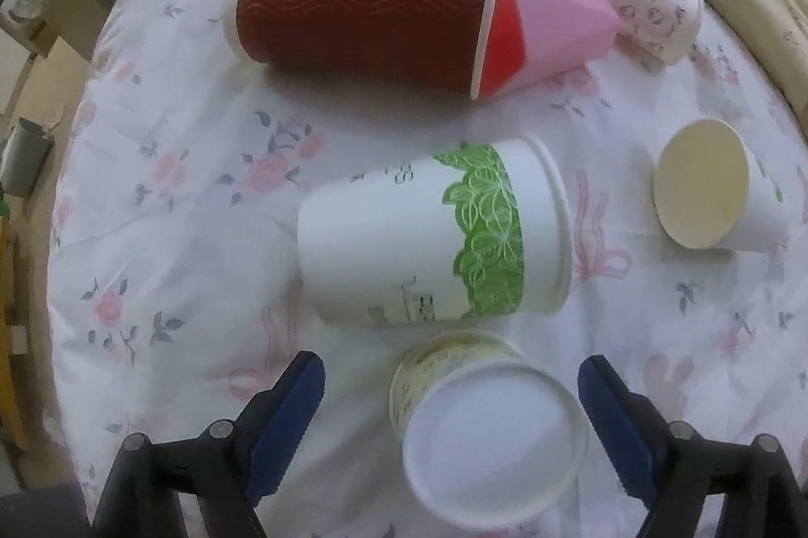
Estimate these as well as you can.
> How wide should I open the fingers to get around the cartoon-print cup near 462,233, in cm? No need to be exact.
5 cm
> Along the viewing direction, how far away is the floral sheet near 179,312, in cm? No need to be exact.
13 cm
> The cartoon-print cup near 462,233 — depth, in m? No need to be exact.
0.10 m
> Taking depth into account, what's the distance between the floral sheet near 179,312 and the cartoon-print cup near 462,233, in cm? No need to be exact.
15 cm
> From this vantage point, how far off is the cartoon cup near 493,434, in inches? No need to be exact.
3 in
